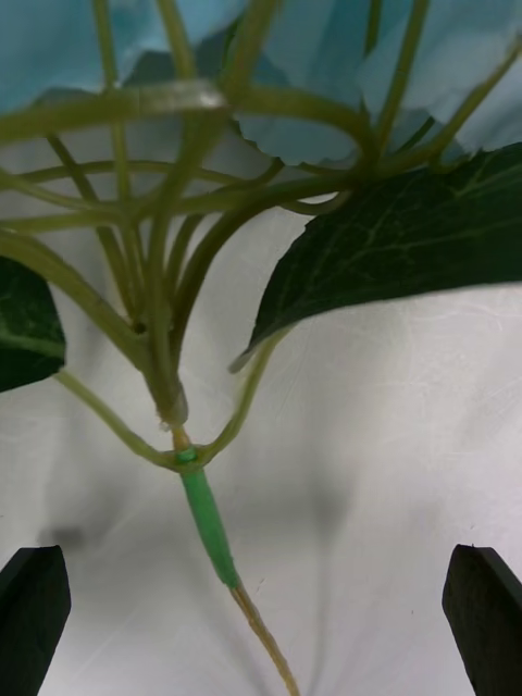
At what distance from the camera does point column 66, row 573 appear? Tell me briefly.
That's 11.2 centimetres.
Identify whichever of point column 482, row 485 and point column 86, row 257 lies farther from the camera. Tell me briefly.
Point column 482, row 485, it's more distant.
In this picture, how far from the camera is point column 113, row 557? Tell me briefly.
Estimated at 11.4 centimetres.
Quick one: point column 369, row 641 or point column 502, row 400, which is farther out from the camera? Tell me briefly.
Point column 369, row 641, I'd say.
Is the gap between the camera and point column 230, row 592 smaller than 6 centimetres? Yes or no?
no
Estimate the real-world distance between point column 482, row 485 and point column 86, row 257. Tell me briefly.
Around 13.2 centimetres.
